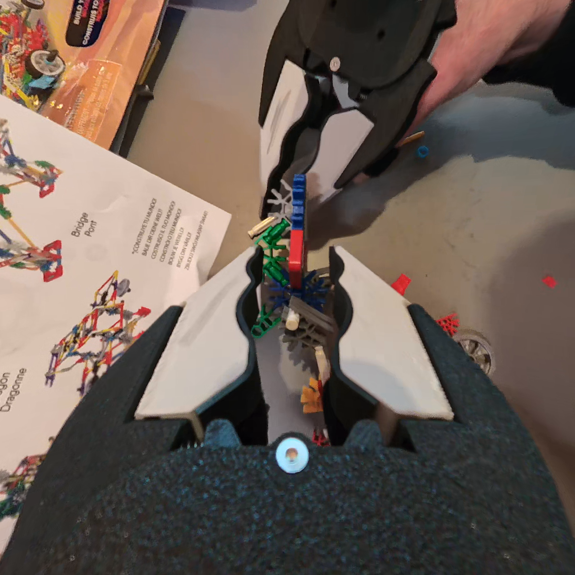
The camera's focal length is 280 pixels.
Query: From the camera's viewpoint, is the surface at <564, 248> closer in than the surface at <163, 208>? Return a boolean.
Result: false
Query: Now determine: the surface at <107, 376> or the surface at <571, 71>, which is farther from the camera?
Result: surface at <571, 71>
Query: Please report the distance between the lens and the surface at <221, 198>. Measure in inches. Leave out the unit.
Result: 9.1
Query: Judging by depth only, is the surface at <563, 7> nearer to the viewer than the surface at <380, 426>? Return a boolean.
Result: false
Query: For the log: distance between the surface at <564, 248> and the surface at <107, 376>? Measure in inches. Leave out the unit.
Result: 12.2
Query: Give an estimate of the distance between the surface at <571, 71> and the surface at <380, 426>. Measure in inches. Leave out the unit.
Result: 9.7
